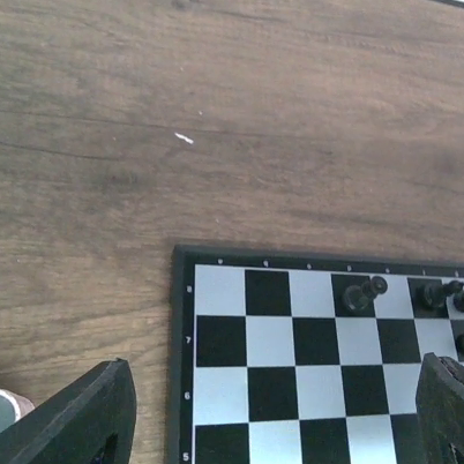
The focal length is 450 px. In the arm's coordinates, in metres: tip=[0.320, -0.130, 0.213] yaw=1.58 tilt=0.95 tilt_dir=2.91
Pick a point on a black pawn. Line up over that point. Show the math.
Black pawn: pixel (358, 297)
Where the gripper would land: (173, 427)
Offset right in the picture ≈ 0.117 m
Offset up in the picture ≈ 0.082 m
Picture right, in the arm's axes = (cos(yaw), sin(yaw)) = (cos(1.58), sin(1.58)) = (-0.009, 1.000)
Picture up, in the arm's axes = (-sin(yaw), cos(yaw)) = (-1.000, -0.009)
Move = offset right · picture right + offset up · picture up = 0.117 · (-0.009, 1.000) + 0.082 · (-1.000, -0.009) = (-0.083, 0.116) m
New position = tip + move = (0.320, -0.130) + (-0.083, 0.116) = (0.237, -0.014) m
Length of the move = √((-0.083)² + 0.116²) = 0.143 m
Lined up to begin with (within 0.02 m)? 0.143 ≥ 0.02, so no
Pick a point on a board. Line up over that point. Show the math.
Board: pixel (294, 389)
Where the gripper would land: (173, 427)
Offset right in the picture ≈ 0.073 m
Offset up in the picture ≈ 0.022 m
Picture right, in the arm's axes = (cos(yaw), sin(yaw)) = (cos(1.58), sin(1.58)) = (-0.009, 1.000)
Picture up, in the arm's axes = (-sin(yaw), cos(yaw)) = (-1.000, -0.009)
Move = offset right · picture right + offset up · picture up = 0.073 · (-0.009, 1.000) + 0.022 · (-1.000, -0.009) = (-0.023, 0.073) m
New position = tip + move = (0.320, -0.130) + (-0.023, 0.073) = (0.297, -0.057) m
Length of the move = √((-0.023)² + 0.073²) = 0.077 m
Lined up to begin with (within 0.02 m)? 0.077 ≥ 0.02, so no
